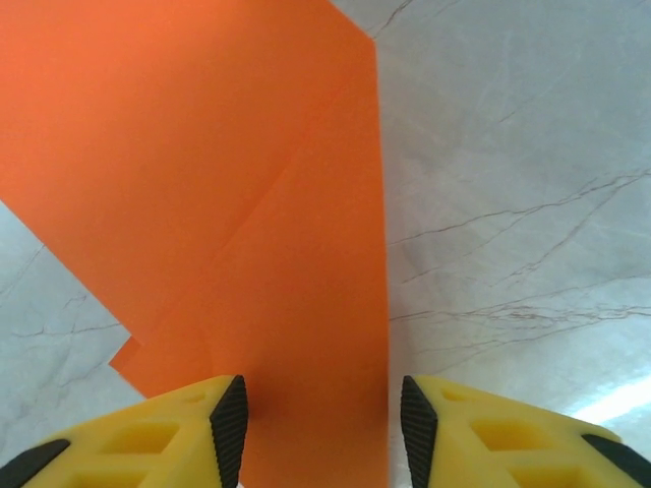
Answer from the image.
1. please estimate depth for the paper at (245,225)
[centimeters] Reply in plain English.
The camera is separated from the paper at (245,225) by 12.9cm.
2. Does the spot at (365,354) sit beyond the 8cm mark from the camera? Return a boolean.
true
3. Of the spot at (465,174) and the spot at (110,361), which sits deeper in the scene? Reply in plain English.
Of the spot at (465,174) and the spot at (110,361), the more distant from the viewpoint is the spot at (110,361).
